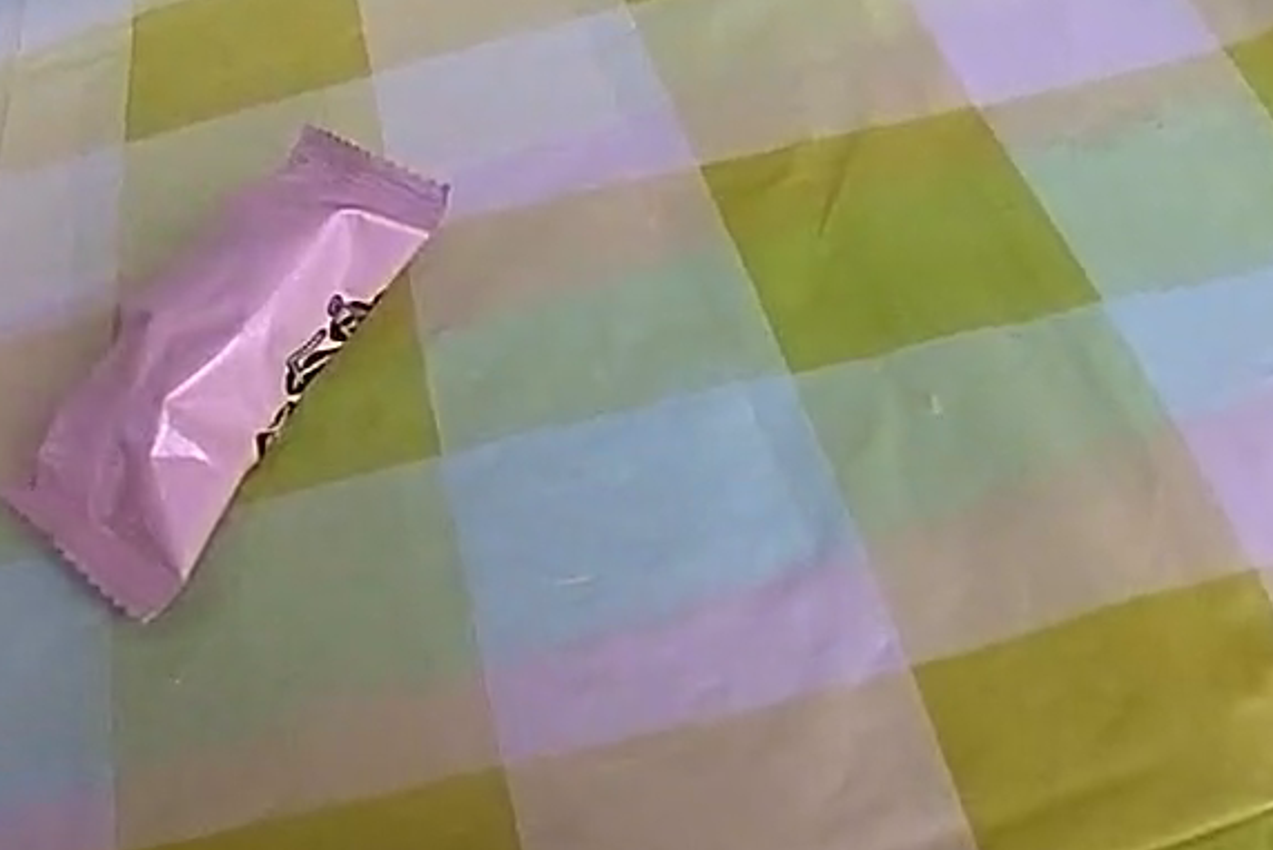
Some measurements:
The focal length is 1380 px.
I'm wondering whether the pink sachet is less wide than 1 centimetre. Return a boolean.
false
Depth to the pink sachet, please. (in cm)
20.5
